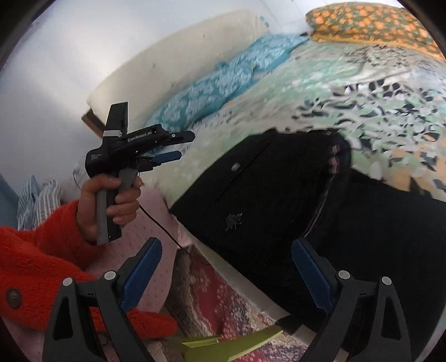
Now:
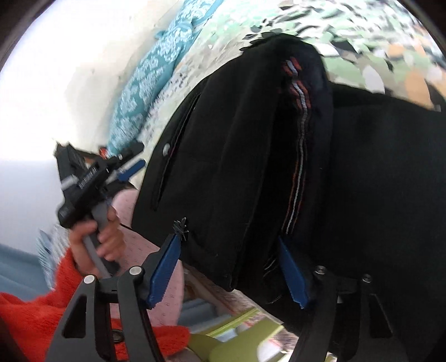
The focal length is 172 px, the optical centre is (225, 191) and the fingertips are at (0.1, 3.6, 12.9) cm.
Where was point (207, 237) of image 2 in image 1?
[250, 232]
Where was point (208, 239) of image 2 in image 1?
[249, 233]
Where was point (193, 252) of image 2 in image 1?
[231, 242]
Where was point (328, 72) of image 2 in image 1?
[351, 160]
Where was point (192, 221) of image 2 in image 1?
[243, 218]
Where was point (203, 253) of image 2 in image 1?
[241, 243]
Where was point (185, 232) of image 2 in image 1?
[238, 224]
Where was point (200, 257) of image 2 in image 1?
[235, 246]
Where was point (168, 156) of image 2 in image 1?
[236, 172]
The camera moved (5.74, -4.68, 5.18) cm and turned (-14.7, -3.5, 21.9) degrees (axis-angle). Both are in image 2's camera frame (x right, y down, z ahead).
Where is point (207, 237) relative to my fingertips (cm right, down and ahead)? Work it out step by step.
In image 1: (250, 232)
Lens distortion: small
With the camera's turn undone = (250, 232) rotated by (14.7, 3.5, -21.9) degrees = (265, 174)
Shift in y = 174 - 237 = -63 px
Pixels from centre = 174 - 191 = -17 px
Depth = (focal length × move down - pixels from centre × move ahead) / shift = (172 × (-4.68) - (-17) × 5.18) / (-63) = (-804.96 - (-88.06)) / (-63) = -716.9 / (-63) = 11.4 cm
Right of the camera = (x - centre x) × depth / focal length = (207 - 225) × 11.4 / 172 = -1.2 cm
Down from the camera = (y - centre y) × depth / focal length = (237 - 191) × 11.4 / 172 = 3.0 cm
Offset = (right, down, depth) - fingertips = (-1.2, 3.0, 11.4) - (0.1, 3.6, 12.9) = (-1.3, -0.6, -1.5) cm
Is that point where the fingertips would close? yes
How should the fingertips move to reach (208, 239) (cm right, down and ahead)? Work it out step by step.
In image 1: (249, 233)
Lens distortion: small
With the camera's turn undone = (249, 233) rotated by (14.7, 3.5, -21.9) degrees = (265, 176)
Shift in y = 176 - 239 = -63 px
Pixels from centre = 176 - 191 = -15 px
Depth = (focal length × move down - pixels from centre × move ahead) / shift = (172 × (-4.68) - (-15) × 5.18) / (-63) = (-804.96 - (-77.7)) / (-63) = -727.26 / (-63) = 11.5 cm
Right of the camera = (x - centre x) × depth / focal length = (208 - 225) × 11.5 / 172 = -1.1 cm
Down from the camera = (y - centre y) × depth / focal length = (239 - 191) × 11.5 / 172 = 3.2 cm
Offset = (right, down, depth) - fingertips = (-1.1, 3.2, 11.5) - (0.1, 3.6, 12.9) = (-1.2, -0.4, -1.4) cm
Is that point where the fingertips would close? yes
